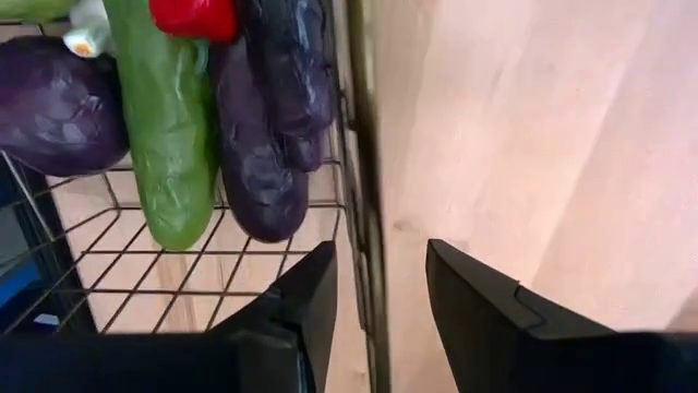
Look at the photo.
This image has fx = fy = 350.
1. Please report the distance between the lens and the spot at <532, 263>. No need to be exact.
21cm.
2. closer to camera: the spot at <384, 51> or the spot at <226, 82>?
The spot at <226, 82>.
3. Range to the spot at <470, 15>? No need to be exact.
16cm.
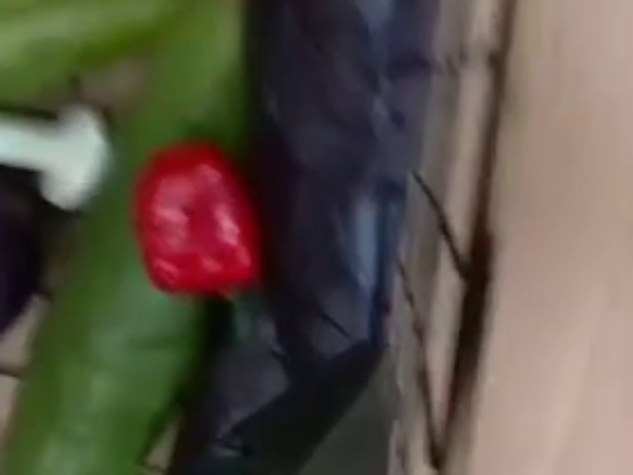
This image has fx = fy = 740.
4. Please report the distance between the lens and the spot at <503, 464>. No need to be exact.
23cm.
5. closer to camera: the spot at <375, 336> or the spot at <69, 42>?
The spot at <375, 336>.
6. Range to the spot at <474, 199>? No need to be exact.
22cm.
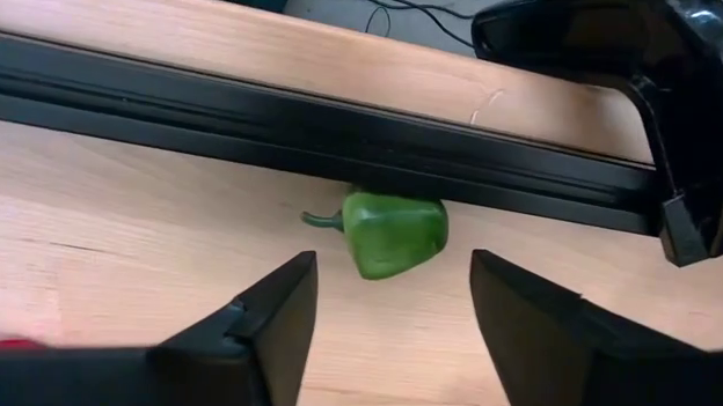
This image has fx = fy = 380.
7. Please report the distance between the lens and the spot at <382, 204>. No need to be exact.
11cm.
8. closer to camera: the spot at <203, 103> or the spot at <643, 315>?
The spot at <203, 103>.
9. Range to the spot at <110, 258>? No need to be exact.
13cm.
